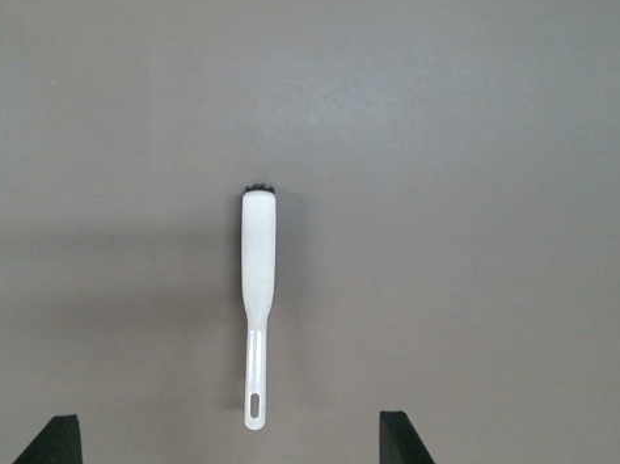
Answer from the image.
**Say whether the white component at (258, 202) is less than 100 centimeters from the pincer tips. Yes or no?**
yes

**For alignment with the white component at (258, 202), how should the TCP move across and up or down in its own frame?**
0.9 centimeters to the right and 5.0 centimeters up

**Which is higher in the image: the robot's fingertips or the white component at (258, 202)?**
the white component at (258, 202)

